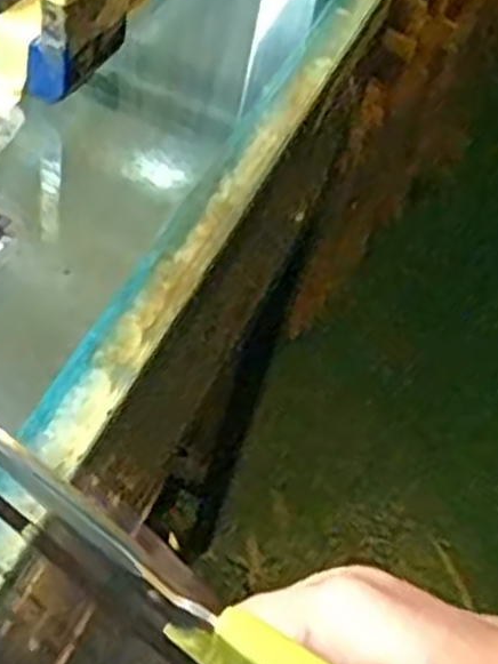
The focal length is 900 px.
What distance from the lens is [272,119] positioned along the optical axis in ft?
1.31

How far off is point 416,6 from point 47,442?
780mm

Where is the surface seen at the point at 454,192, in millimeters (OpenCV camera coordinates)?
(311, -216, 1414)

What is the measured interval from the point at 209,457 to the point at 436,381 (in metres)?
0.44

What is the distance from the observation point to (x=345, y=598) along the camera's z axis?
26.1 centimetres

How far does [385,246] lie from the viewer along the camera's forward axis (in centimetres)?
130.4

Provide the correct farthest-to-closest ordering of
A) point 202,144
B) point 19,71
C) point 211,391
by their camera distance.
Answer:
point 211,391 > point 202,144 > point 19,71

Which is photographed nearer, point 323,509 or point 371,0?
point 371,0

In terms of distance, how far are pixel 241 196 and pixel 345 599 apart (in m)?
0.17

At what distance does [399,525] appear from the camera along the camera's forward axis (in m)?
1.18

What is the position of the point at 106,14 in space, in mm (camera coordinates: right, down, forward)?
(-59, -132, 362)

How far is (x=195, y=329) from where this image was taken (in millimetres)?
1021

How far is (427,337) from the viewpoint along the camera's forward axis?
134.3cm

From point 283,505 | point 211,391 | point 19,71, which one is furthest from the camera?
point 283,505

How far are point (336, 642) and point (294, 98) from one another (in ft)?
0.80

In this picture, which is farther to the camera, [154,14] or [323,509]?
[323,509]

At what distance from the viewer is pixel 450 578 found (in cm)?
117.1

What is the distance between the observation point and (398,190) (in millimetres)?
1242

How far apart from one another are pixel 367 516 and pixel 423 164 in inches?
18.12

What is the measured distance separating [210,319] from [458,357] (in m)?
0.46

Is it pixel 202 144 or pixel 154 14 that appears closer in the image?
pixel 202 144

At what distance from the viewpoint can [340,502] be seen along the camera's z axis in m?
1.17

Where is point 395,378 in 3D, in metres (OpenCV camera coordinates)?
(0.202, 0.062, 1.311)
